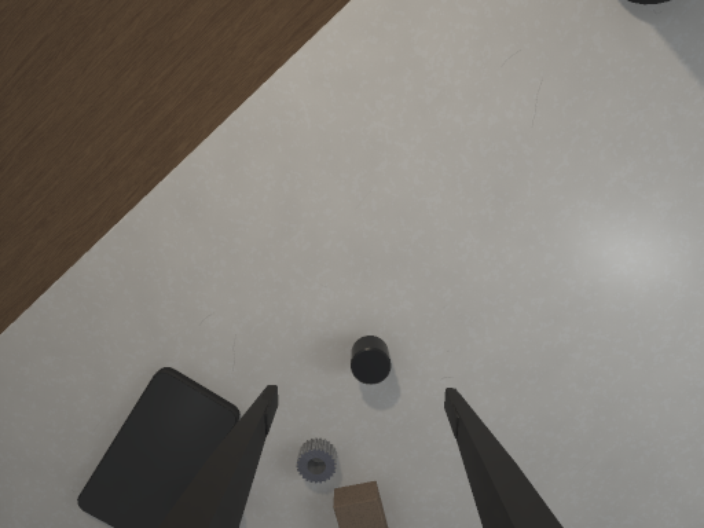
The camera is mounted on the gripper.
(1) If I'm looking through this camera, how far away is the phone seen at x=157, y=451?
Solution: 31.6 cm
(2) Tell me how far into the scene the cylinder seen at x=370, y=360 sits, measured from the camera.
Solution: 27.8 cm
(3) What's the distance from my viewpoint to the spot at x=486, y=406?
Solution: 31.2 cm
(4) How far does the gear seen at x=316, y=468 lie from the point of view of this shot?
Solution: 31.8 cm
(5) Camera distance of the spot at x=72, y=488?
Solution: 33.5 cm
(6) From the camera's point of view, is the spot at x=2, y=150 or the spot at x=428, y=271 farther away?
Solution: the spot at x=2, y=150
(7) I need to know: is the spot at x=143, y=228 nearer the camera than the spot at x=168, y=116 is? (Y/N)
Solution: Y
